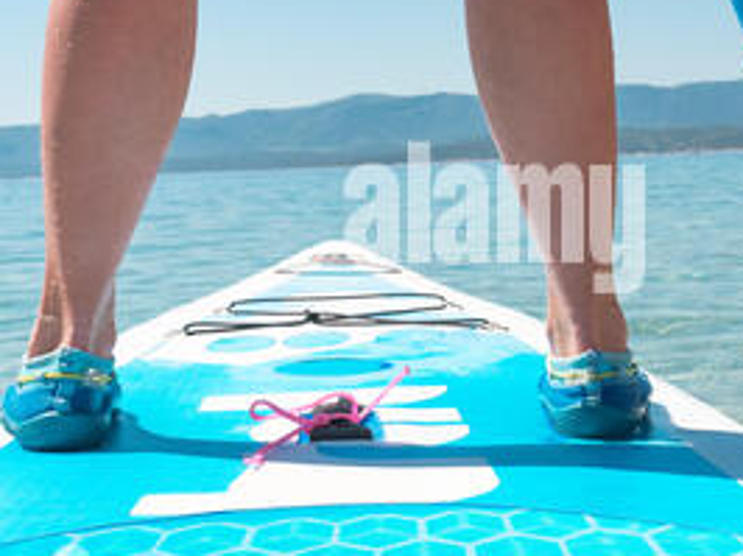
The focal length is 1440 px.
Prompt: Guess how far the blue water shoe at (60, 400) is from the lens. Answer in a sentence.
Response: The depth of the blue water shoe at (60, 400) is 1.35 meters.

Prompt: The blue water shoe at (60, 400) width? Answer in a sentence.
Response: The blue water shoe at (60, 400) is approximately 0.09 meters in width.

